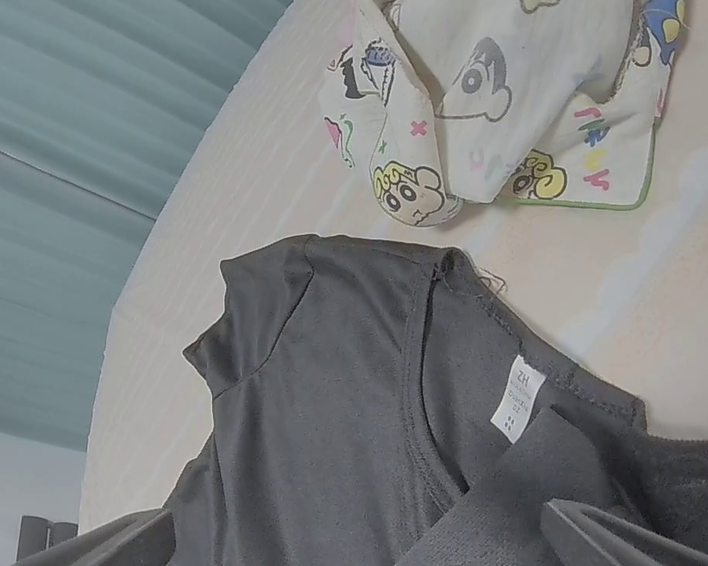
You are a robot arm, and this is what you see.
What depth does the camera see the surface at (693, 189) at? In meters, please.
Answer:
~0.130m
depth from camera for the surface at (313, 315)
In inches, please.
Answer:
~11.2in
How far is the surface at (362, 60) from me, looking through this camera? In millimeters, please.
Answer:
~207mm
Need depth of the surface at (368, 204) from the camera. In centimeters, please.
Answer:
~29.3cm
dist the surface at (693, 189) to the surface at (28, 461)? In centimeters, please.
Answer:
~291.0cm
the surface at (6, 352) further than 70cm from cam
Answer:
yes
